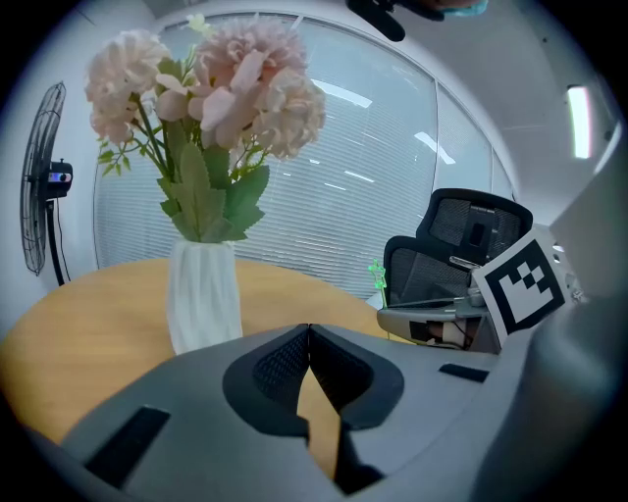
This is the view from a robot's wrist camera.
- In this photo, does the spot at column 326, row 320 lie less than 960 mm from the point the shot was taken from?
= yes
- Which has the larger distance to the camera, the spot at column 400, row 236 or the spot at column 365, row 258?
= spot at column 365, row 258
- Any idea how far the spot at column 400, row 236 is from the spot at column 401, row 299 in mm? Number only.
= 239
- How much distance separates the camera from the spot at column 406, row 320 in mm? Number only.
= 122
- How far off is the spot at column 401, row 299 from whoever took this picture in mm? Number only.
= 495
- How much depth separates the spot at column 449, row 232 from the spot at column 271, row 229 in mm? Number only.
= 358
